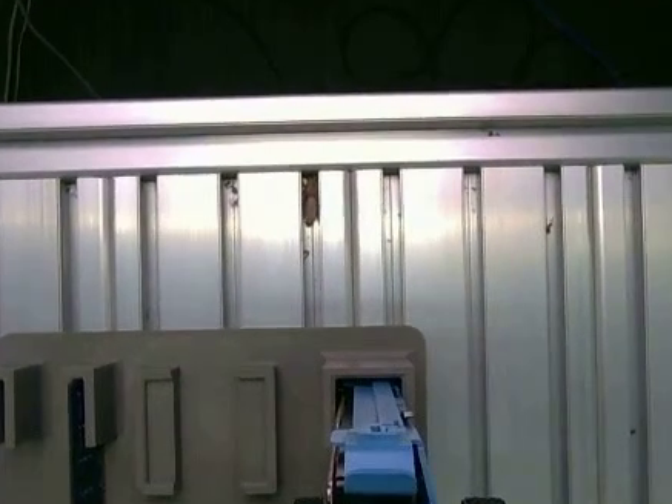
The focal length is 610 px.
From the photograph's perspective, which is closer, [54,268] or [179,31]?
[54,268]

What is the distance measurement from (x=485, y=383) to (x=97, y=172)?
0.219 meters

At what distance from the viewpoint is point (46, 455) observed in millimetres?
291

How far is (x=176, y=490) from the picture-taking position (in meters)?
0.284

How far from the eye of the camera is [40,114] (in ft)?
1.015

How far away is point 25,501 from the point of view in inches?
11.46

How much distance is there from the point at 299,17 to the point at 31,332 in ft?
3.181

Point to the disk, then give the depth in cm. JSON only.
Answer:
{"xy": [382, 447], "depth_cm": 14.7}

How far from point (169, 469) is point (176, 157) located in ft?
0.493

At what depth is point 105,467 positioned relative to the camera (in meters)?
0.290

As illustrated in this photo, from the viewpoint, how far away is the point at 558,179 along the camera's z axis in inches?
11.99

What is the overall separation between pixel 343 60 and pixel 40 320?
93.3 centimetres

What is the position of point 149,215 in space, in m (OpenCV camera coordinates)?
(-0.092, -0.018, 0.309)

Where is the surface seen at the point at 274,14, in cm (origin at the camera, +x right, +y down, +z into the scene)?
(-11.2, -43.6, 115.0)

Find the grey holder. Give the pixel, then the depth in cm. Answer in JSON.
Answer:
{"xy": [202, 372], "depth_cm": 29.0}

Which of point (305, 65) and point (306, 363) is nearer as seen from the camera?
point (306, 363)

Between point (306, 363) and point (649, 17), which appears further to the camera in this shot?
point (649, 17)

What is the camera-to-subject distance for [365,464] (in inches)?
5.45

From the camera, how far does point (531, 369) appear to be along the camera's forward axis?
29.6cm
